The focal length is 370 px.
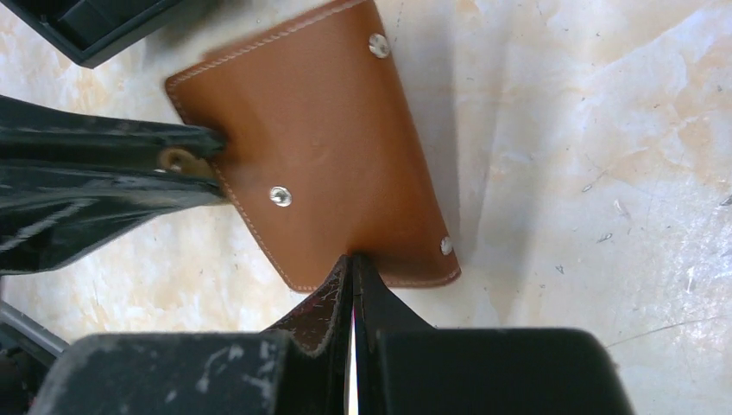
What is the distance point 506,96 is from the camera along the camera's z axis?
0.135m

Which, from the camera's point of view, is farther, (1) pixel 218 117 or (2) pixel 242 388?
(1) pixel 218 117

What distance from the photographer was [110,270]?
276 mm

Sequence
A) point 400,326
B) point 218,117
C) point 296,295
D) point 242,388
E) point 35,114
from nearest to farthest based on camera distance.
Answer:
point 242,388
point 400,326
point 35,114
point 218,117
point 296,295

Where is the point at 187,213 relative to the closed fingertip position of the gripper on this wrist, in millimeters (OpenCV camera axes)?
(-105, -18, 78)

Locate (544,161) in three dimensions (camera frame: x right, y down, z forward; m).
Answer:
(0.063, -0.017, 0.131)

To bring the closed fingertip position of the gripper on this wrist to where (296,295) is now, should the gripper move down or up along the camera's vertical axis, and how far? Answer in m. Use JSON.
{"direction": "down", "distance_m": 0.023}

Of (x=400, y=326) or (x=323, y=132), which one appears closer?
(x=400, y=326)

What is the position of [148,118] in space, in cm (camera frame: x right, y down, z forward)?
(-14.0, -5.8, 23.8)

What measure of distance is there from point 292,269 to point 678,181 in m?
0.140

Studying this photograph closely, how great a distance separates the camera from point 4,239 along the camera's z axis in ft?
0.371

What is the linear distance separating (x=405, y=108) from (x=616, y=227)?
8.0cm

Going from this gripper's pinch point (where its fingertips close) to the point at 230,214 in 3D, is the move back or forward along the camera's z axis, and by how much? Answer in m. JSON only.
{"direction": "forward", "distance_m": 0.060}

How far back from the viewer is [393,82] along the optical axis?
4.66 inches

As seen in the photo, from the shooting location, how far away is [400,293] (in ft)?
0.533

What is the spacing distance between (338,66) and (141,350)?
9.8cm

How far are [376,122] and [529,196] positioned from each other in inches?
2.45

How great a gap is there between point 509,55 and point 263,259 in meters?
0.150

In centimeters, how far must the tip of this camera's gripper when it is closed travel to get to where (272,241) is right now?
3.6

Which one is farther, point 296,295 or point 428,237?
point 296,295

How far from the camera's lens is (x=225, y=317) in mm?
218

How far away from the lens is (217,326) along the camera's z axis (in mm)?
223

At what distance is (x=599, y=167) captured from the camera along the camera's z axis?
0.123m

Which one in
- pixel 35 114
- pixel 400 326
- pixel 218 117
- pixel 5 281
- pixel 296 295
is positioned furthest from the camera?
pixel 5 281

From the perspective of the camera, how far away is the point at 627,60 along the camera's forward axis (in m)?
0.117

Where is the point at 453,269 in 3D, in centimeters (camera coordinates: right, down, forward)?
(3.3, 2.3, 14.3)

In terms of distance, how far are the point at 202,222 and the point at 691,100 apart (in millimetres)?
228
